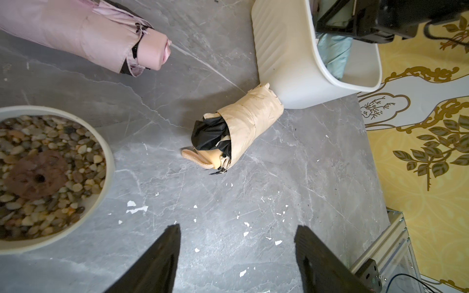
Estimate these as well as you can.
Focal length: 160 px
<question>How much reach is still needed along the approach axis to get level with the pink umbrella in centimeters? Round it.</question>
<answer>around 14 cm</answer>
<question>Report the horizontal and vertical correction that brings the gripper in line with the white storage box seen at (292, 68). Report lengths in centimeters. Round it.</question>
<answer>right: 8 cm / up: 7 cm</answer>
<question>How far is it, along the gripper's heading, from the fingertips to the white storage box in centimeters? Round it.</question>
<answer>around 19 cm</answer>
<question>Which way should you move, and how far in each direction, so you point directly at the pink umbrella in centimeters? Round it.</question>
<answer>left: 14 cm / up: 11 cm</answer>
